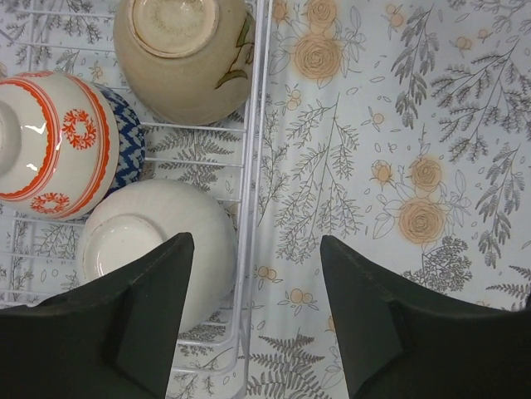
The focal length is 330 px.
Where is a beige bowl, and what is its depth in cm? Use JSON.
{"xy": [185, 51], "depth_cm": 21.0}
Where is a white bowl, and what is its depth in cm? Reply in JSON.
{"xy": [146, 212], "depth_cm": 20.4}
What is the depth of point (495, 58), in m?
0.284
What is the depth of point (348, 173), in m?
0.289
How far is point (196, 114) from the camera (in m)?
0.251
